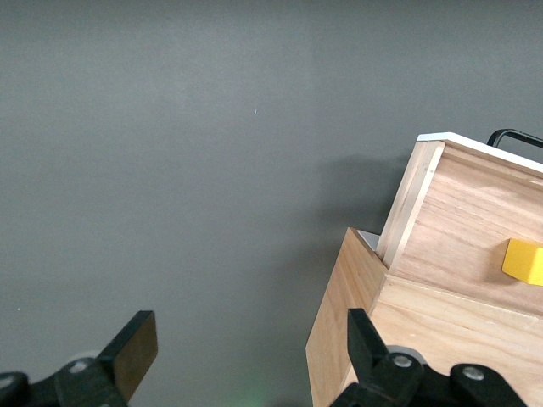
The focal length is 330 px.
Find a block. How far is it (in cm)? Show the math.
Location: (523, 263)
Edges: (521, 280), (527, 241)
Apparent size = sqrt((527 - 521)^2 + (280 - 241)^2) = 39 px
Physical size ≈ 5.1 cm
Distance from the camera = focal length * physical size / apparent size = 330 * 5.1 / 39 = 43.2 cm
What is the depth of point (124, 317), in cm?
62.8
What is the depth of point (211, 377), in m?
0.658
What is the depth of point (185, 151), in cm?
55.3
